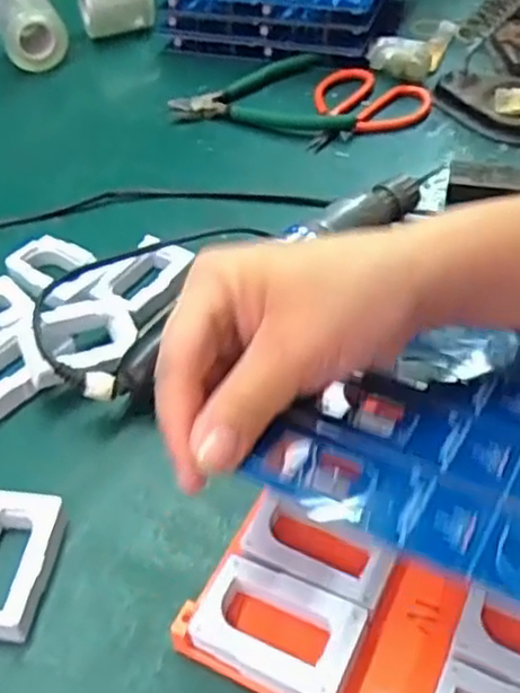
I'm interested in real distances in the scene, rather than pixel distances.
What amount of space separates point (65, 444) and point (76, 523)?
0.05 m

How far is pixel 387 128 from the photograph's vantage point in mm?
596

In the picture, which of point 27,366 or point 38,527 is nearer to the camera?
point 38,527

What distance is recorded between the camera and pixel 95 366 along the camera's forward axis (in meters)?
0.40

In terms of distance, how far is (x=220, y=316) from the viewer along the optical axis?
0.891 ft

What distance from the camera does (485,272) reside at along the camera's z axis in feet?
0.97

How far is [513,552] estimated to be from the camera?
0.25 metres

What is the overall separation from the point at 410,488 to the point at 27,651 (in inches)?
6.71

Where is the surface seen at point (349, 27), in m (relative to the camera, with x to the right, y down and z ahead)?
(0.075, -0.269, 0.645)

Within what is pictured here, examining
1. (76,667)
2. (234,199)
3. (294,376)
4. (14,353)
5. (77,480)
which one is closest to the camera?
(294,376)

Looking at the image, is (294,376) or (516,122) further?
(516,122)

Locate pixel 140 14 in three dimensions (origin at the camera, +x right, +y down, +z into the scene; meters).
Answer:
(-0.116, -0.324, 0.731)

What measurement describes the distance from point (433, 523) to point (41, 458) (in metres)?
0.21

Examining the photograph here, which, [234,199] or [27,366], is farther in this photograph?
[234,199]

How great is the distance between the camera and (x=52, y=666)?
310 mm

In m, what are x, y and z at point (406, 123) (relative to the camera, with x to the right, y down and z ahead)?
(0.113, -0.172, 0.597)

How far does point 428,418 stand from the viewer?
0.980ft

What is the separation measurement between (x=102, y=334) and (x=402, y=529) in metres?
0.23

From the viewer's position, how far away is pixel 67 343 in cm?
41.9

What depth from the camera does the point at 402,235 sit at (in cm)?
28.9

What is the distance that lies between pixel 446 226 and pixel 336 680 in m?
0.17

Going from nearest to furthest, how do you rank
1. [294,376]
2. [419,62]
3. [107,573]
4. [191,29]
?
[294,376]
[107,573]
[419,62]
[191,29]

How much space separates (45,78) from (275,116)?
240 millimetres
